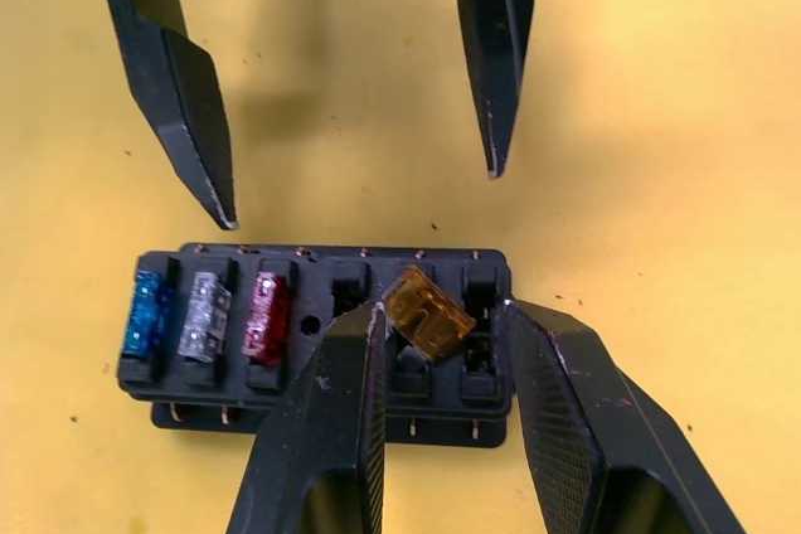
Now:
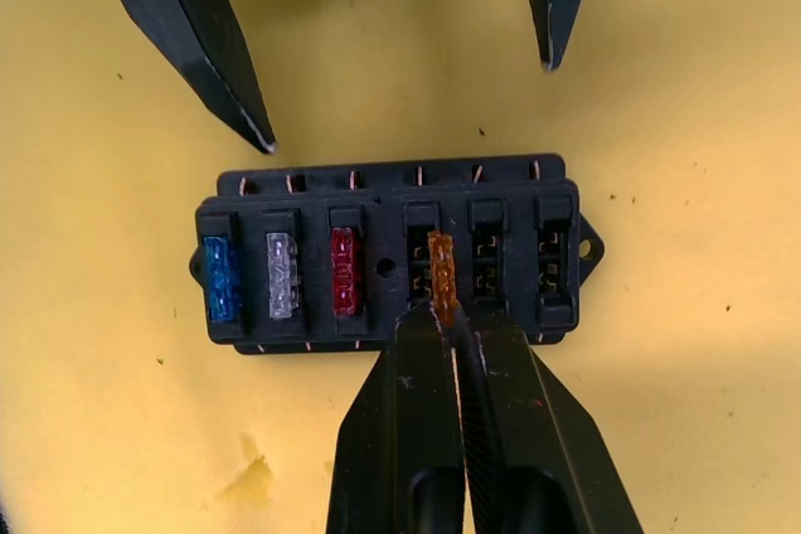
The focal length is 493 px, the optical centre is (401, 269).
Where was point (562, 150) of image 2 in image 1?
[506, 250]
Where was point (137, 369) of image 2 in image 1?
[47, 428]
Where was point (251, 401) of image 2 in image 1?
[156, 480]
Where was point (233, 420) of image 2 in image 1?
[130, 502]
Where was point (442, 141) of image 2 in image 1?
[397, 234]
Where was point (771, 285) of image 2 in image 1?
[736, 406]
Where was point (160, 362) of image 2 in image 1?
[74, 420]
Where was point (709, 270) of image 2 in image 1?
[665, 382]
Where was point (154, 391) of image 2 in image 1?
[55, 456]
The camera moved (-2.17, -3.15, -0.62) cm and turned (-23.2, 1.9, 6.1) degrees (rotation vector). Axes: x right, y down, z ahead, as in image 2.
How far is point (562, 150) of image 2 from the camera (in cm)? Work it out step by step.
Match in image 1: (506, 250)
Lens distortion: small
Corrected for the turn = (506, 250) rotated by (23.2, -1.9, -6.1) degrees = (485, 24)
Disparity in y = 24 - 150 = -126 px
Pixels from centre = 24 - 269 = -245 px
Depth = (focal length * move down - pixels from centre * move ahead) / disparity = (493 * (-3.15) - (-245) * (-0.62)) / (-126) = (-1552.95 - 151.9) / (-126) = -1704.85 / (-126) = 13.5 cm
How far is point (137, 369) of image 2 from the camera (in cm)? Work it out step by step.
Match in image 1: (47, 428)
Lens distortion: small
Corrected for the turn = (47, 428) rotated by (23.2, -1.9, -6.1) degrees = (52, 261)
Disparity in y = 261 - 369 = -108 px
Pixels from centre = 261 - 269 = -8 px
Depth = (focal length * move down - pixels from centre * move ahead) / disparity = (493 * (-3.15) - (-8) * (-0.62)) / (-108) = (-1552.95 - 4.96) / (-108) = -1557.91 / (-108) = 14.4 cm
